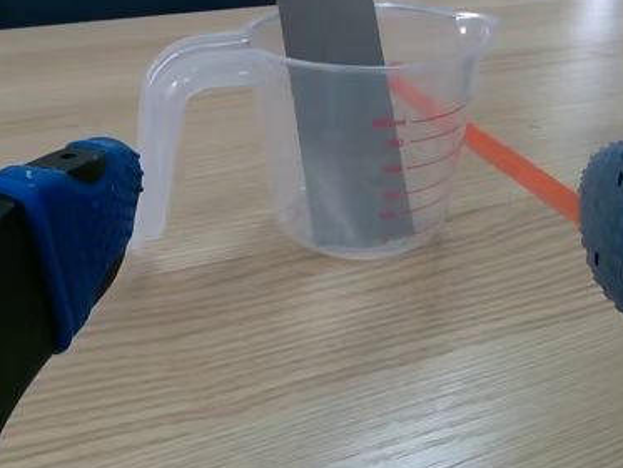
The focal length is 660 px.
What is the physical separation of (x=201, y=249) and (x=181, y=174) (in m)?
0.071

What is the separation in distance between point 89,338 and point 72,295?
0.440 ft

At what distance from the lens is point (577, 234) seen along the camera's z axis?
290 mm

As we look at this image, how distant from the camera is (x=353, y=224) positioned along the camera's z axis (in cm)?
25.2

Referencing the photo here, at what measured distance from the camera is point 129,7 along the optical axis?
705mm

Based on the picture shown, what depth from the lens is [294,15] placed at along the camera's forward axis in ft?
0.890

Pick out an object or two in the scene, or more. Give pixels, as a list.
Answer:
- beaker (343, 142)

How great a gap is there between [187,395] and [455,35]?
0.569 feet

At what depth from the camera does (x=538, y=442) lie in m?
0.196

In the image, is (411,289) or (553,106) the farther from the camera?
(553,106)

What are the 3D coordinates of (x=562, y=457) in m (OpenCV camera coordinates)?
(0.071, 0.063, 0.191)

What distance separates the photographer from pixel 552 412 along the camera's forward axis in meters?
0.205

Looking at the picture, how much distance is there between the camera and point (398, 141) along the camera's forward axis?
0.228 meters

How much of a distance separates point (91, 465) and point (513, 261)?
17.6cm

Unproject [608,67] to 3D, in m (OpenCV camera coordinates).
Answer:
(0.222, -0.125, 0.485)

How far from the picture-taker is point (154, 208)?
10.16 inches

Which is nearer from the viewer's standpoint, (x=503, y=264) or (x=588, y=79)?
(x=503, y=264)

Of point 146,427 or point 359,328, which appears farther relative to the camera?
point 359,328
